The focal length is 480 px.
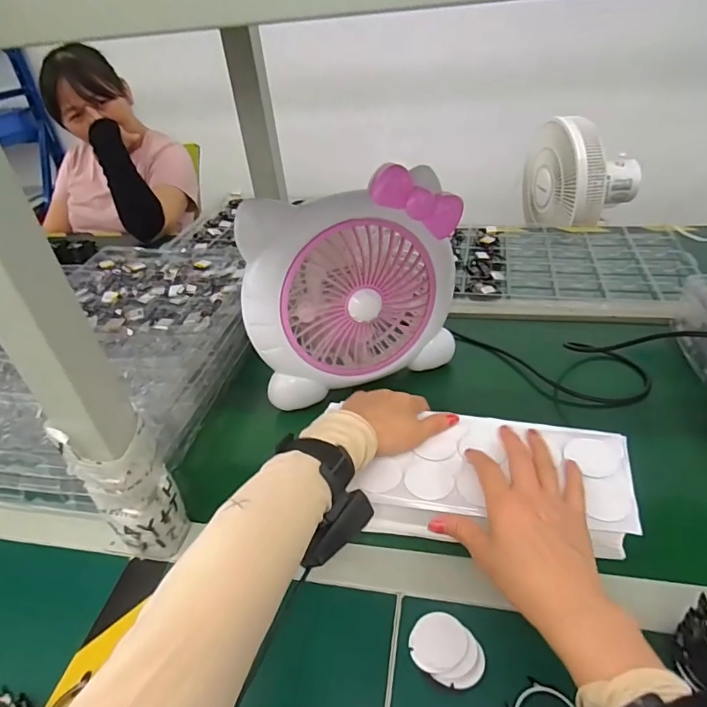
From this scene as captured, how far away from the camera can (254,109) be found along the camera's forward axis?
0.614 metres

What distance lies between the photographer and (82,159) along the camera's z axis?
4.110ft

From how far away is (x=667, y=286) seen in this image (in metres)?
0.727

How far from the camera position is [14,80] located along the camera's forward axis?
73.94 inches

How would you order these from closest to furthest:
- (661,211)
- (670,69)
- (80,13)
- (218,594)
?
(218,594), (80,13), (670,69), (661,211)

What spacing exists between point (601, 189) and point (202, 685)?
3.579 feet

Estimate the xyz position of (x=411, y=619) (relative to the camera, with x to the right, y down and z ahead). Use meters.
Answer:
(0.047, 0.213, 0.381)

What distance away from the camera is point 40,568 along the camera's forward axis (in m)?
0.591

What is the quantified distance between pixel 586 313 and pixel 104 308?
71.0cm

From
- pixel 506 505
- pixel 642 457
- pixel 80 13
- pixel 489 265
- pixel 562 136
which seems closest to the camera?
pixel 506 505

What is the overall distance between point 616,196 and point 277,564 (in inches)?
45.90

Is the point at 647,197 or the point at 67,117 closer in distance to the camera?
the point at 67,117

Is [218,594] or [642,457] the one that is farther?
[642,457]

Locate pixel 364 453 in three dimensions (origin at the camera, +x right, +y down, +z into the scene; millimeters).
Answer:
(9, 83, 391)

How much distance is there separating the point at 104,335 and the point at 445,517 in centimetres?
50.7

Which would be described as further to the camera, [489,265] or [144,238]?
[144,238]

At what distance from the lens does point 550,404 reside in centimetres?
63.8

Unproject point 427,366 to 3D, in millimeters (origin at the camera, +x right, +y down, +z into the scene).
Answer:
(98, 18, 629)

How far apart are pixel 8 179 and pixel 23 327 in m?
0.087

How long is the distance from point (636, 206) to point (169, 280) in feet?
4.882

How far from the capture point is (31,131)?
75.14 inches

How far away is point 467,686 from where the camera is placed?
13.27 inches

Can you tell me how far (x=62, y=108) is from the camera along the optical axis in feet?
3.586
